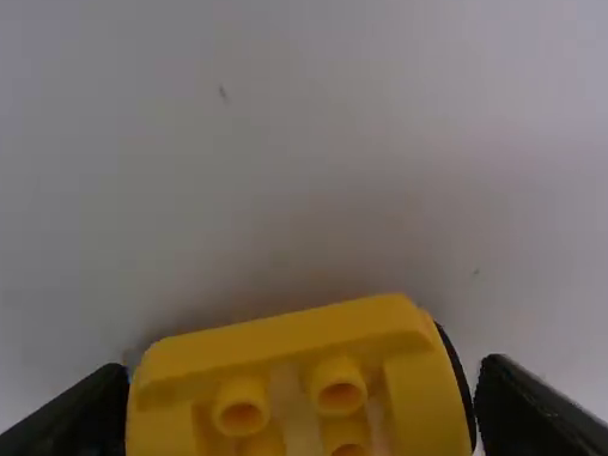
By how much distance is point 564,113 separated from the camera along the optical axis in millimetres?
84

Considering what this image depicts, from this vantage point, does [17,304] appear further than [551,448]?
Yes

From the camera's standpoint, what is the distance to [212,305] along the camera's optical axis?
96 millimetres

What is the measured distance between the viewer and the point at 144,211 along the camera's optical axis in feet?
0.273

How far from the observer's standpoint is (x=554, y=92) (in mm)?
81

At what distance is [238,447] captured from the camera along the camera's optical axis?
0.079 meters

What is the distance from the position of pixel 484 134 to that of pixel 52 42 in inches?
2.85

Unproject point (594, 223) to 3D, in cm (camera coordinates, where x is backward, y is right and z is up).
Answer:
(-9.8, 6.1, 0.1)

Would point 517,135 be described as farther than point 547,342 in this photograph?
No

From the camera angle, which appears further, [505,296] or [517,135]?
[505,296]

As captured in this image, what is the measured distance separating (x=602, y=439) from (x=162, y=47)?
0.272 ft

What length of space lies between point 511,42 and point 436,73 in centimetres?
1.3

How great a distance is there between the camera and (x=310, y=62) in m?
0.074

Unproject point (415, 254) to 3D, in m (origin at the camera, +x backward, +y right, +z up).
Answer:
(-0.096, 0.023, -0.005)

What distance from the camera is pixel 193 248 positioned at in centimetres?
8.9

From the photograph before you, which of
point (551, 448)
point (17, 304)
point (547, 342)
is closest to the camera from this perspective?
point (551, 448)

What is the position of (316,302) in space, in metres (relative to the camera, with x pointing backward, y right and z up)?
(-0.099, 0.003, -0.016)

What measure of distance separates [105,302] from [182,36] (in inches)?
2.11

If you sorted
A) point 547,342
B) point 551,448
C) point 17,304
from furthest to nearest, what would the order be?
1. point 547,342
2. point 17,304
3. point 551,448

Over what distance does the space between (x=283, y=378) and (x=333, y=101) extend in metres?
0.046

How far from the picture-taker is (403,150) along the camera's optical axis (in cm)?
8.3

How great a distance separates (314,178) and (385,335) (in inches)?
1.17

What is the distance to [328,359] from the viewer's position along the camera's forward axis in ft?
0.245
